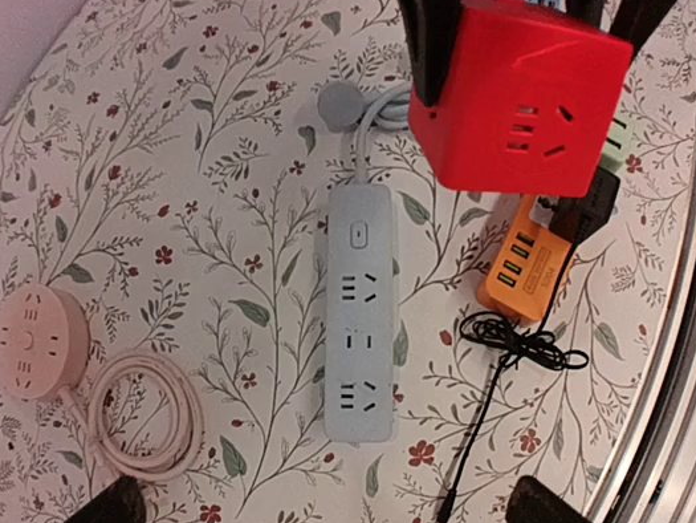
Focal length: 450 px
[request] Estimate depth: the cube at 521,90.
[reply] about 12.3 cm
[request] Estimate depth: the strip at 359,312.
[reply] about 29.0 cm
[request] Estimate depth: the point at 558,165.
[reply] about 14.0 cm
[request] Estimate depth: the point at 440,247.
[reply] about 32.4 cm
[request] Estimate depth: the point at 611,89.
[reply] about 12.2 cm
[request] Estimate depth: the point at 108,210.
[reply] about 36.5 cm
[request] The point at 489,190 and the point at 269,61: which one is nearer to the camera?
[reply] the point at 489,190
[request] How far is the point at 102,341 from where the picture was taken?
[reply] about 33.4 cm
